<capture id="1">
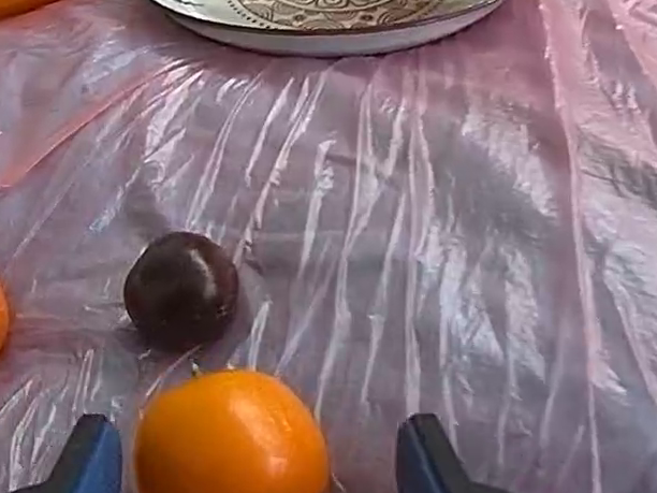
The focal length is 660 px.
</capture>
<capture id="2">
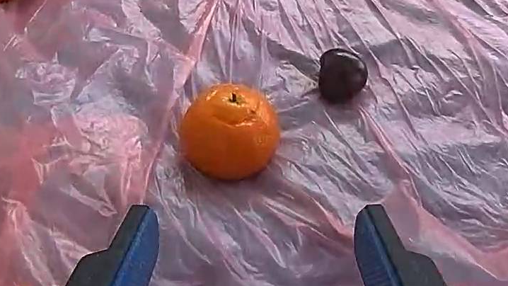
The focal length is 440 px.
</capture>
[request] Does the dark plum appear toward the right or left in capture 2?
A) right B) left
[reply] A
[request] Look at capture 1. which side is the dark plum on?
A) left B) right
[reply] A
